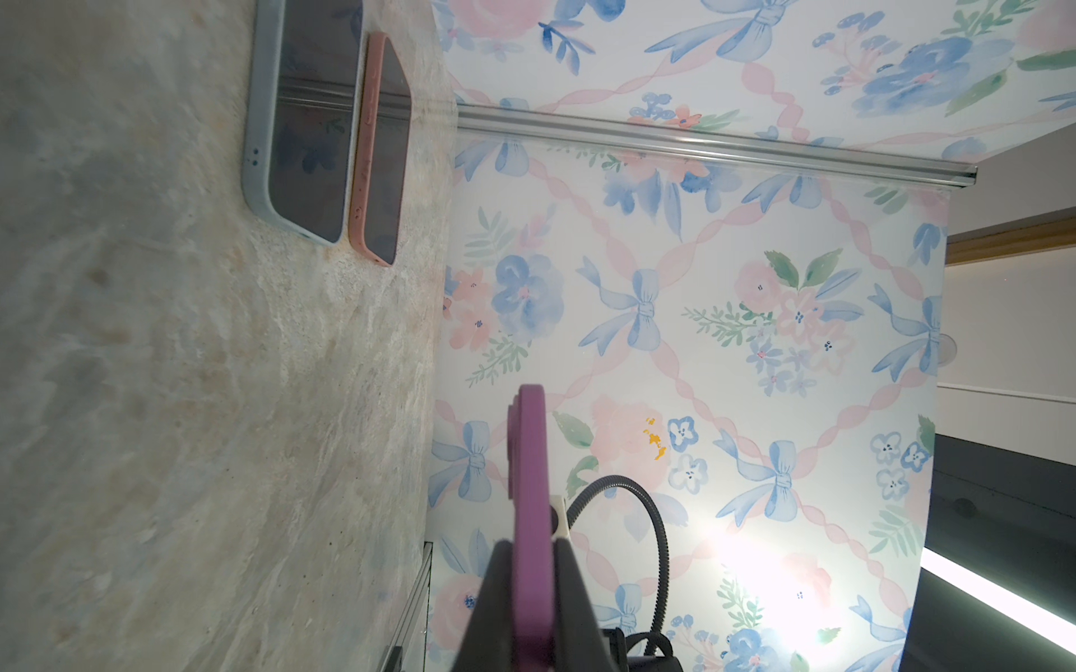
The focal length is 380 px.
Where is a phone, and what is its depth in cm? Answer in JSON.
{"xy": [386, 92], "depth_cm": 28.0}
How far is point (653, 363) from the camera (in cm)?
70.3
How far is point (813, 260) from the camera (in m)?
0.709
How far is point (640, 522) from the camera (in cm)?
70.7
